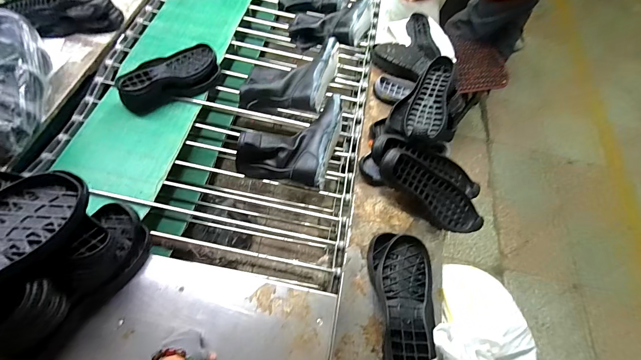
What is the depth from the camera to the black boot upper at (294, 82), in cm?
95.3
